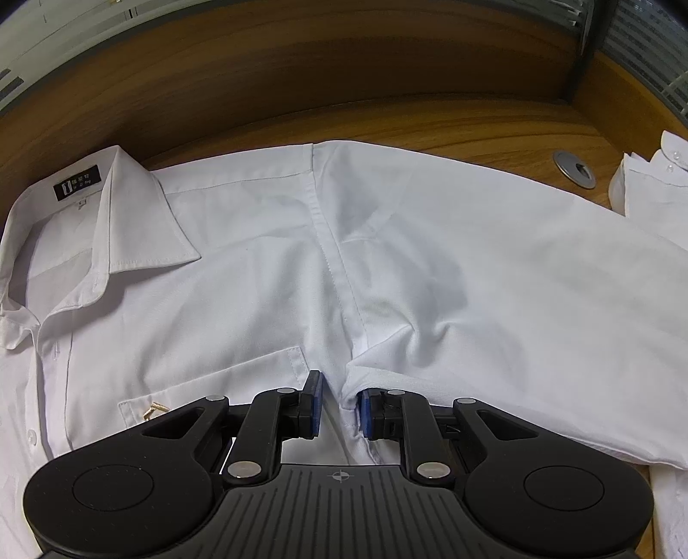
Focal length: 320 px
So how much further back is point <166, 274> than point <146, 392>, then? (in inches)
1.4
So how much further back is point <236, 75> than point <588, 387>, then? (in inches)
3.2
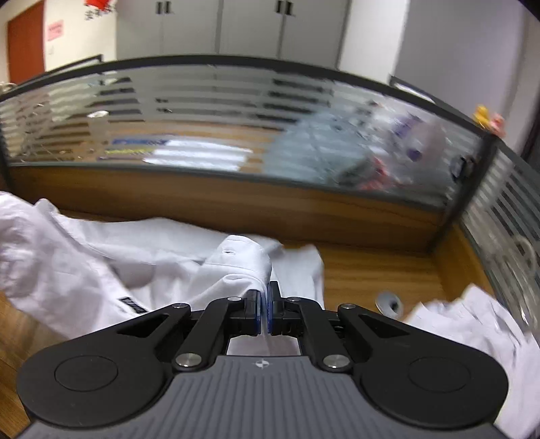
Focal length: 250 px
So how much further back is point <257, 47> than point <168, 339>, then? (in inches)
67.6
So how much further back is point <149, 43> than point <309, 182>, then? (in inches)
46.3
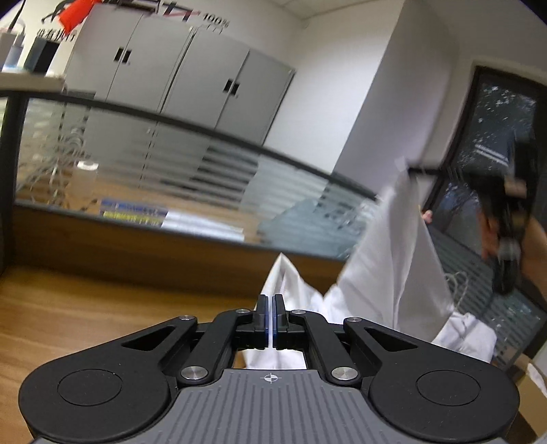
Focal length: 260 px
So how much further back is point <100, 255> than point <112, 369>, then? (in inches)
16.0
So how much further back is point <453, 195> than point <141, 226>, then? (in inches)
37.9
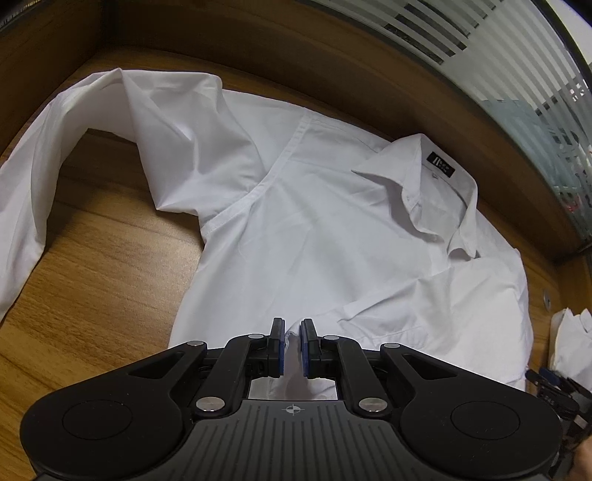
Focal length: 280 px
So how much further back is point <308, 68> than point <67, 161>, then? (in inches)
5.2
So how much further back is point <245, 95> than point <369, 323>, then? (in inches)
2.4
